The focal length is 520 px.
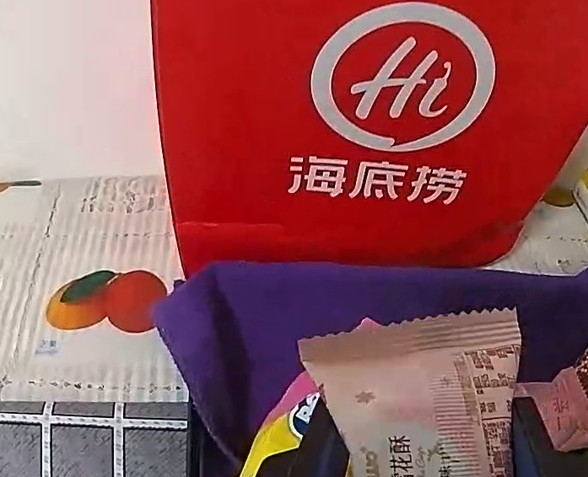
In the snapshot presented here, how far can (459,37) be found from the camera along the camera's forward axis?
206 mm

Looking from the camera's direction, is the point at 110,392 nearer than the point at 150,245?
Yes

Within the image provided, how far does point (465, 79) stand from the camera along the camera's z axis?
223mm

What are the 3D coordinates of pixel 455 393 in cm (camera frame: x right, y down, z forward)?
(3.4, 3.3, 10.4)

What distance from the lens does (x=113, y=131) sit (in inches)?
14.51

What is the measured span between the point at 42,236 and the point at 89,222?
38mm

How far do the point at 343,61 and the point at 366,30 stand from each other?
0.018m

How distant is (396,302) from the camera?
299mm

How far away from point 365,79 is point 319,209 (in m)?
0.088

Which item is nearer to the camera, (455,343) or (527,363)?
(455,343)

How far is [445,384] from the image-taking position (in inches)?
4.15

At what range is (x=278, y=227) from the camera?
0.302 metres

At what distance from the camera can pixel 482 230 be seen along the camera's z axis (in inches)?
12.14

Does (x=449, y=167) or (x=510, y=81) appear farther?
(x=449, y=167)

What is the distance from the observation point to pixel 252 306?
0.291 metres

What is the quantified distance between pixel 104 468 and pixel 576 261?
1.204 ft

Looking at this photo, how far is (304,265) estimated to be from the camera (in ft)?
0.972

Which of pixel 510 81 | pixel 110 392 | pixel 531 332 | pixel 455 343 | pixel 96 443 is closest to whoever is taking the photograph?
pixel 455 343

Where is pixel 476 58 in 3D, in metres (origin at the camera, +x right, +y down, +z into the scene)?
(0.079, -0.083, 0.215)

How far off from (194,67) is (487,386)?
181 millimetres

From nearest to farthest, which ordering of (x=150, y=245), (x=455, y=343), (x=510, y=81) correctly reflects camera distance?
(x=455, y=343)
(x=510, y=81)
(x=150, y=245)

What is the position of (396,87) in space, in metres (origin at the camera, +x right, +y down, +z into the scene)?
(0.044, -0.070, 0.227)

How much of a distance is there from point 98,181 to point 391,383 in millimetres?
341
